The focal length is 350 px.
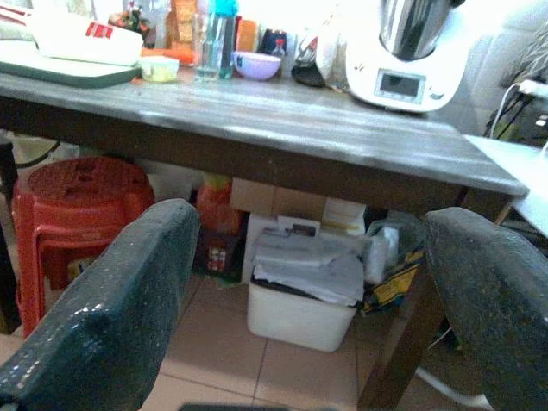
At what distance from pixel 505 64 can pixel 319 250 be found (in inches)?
31.43

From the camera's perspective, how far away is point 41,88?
574 millimetres

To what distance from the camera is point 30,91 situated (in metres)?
0.548

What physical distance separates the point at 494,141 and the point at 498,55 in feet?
1.502

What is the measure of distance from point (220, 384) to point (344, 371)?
0.360m

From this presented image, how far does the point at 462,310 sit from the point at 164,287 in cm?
6.8

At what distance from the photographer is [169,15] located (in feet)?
3.380

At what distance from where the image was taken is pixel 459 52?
0.845m

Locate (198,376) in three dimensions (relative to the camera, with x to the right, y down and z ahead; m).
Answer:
(-0.203, 0.463, 0.942)

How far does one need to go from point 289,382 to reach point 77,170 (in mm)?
802

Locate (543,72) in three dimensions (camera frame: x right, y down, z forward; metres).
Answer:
(0.666, -0.329, 0.857)

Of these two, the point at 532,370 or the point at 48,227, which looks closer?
the point at 532,370

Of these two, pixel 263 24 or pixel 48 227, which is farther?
pixel 263 24

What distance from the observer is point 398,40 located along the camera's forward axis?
2.766 feet

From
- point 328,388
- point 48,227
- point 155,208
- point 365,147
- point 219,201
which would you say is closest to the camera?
point 155,208

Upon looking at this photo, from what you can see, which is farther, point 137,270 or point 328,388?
point 328,388

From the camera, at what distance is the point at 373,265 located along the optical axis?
3.493 feet

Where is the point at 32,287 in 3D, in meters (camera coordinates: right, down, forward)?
(-0.558, 0.189, 0.802)

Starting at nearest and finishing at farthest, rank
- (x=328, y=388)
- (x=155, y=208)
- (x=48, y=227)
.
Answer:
(x=155, y=208), (x=48, y=227), (x=328, y=388)

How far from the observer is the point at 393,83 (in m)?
0.841

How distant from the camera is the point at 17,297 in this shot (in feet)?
3.057

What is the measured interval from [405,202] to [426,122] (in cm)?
34.3

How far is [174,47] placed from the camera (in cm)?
105.0
